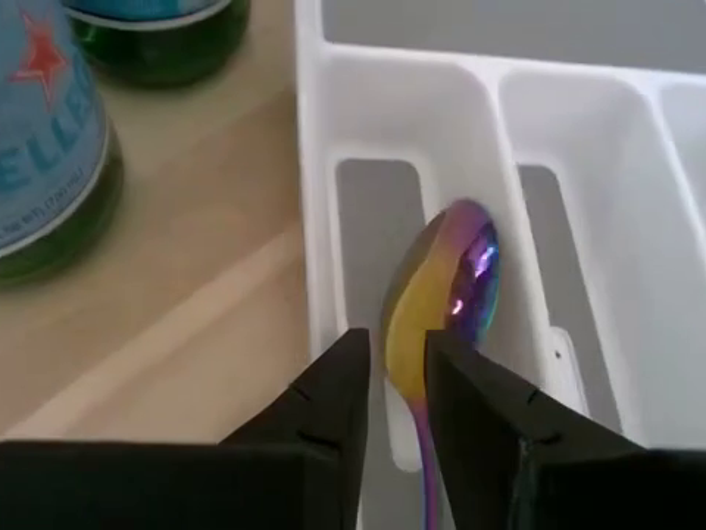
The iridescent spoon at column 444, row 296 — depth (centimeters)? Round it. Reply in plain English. Measured from the camera, the iridescent spoon at column 444, row 296 is 13 cm away.
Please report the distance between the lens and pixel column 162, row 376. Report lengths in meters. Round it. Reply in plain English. The z-distance from the camera to pixel column 162, row 376 is 0.14 m.
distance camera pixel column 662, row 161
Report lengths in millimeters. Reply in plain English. Pixel column 662, row 161 sits 165 mm from the camera.
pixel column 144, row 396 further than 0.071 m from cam yes
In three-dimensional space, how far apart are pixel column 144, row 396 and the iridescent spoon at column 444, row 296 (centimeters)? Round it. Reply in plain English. Pixel column 144, row 396 and the iridescent spoon at column 444, row 296 sit about 9 cm from each other.
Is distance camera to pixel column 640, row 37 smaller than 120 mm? no
